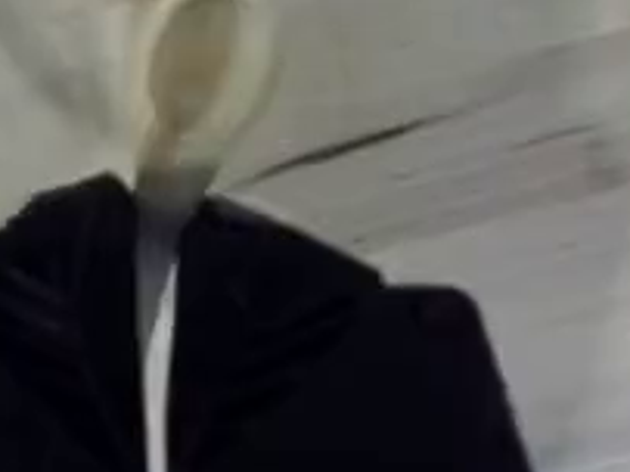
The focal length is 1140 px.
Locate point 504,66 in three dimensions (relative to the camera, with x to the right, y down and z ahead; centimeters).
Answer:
(5.3, -4.9, 33.2)

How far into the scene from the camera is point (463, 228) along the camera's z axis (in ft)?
1.143

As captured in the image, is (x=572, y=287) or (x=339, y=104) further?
(x=572, y=287)

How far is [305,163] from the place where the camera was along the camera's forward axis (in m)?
0.335

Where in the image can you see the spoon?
[181,88]

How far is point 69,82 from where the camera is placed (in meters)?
0.317

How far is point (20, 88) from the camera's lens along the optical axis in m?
0.316

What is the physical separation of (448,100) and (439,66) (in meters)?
0.011

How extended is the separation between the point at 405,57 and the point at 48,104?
0.337 ft

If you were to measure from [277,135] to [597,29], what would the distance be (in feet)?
0.309

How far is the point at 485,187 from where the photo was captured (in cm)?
34.5

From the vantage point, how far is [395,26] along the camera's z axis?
0.323 meters

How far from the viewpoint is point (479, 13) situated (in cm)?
32.5

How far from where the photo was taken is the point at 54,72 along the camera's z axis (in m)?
0.315

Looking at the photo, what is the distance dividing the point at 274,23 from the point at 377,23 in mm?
29

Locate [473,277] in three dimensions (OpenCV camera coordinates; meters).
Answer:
(0.046, 0.012, 0.355)

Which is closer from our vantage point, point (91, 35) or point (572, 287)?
point (91, 35)
